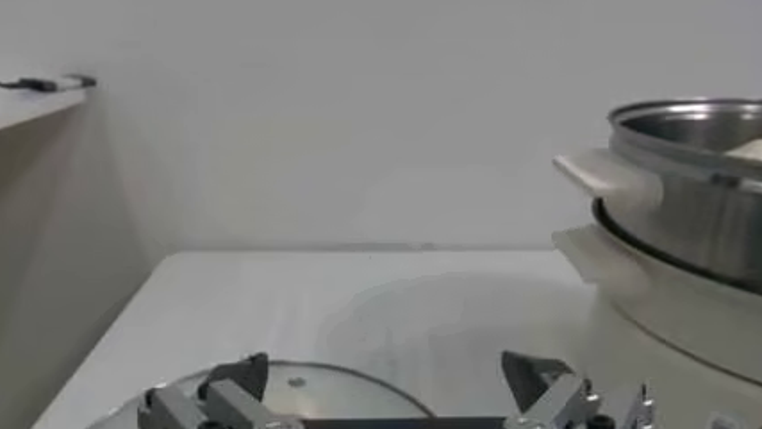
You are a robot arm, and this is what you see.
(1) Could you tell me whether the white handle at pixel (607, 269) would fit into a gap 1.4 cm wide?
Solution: no
